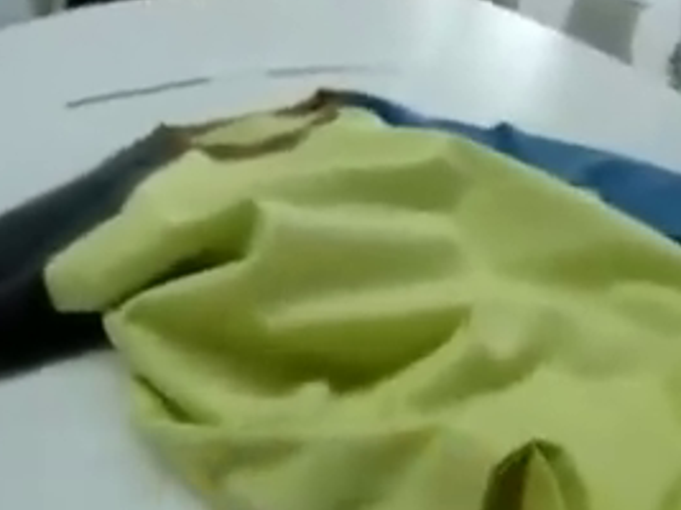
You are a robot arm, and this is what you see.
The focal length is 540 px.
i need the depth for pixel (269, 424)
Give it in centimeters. Pixel (269, 424) sits about 15.7 cm away.
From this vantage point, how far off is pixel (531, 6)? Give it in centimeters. That's 266.1 cm.
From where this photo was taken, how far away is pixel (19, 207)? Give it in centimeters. About 25.3 cm from the camera.
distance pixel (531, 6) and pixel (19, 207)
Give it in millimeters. roughly 3020 mm
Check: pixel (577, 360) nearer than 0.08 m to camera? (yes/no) No.
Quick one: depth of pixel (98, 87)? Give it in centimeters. Roughly 44.5 cm.
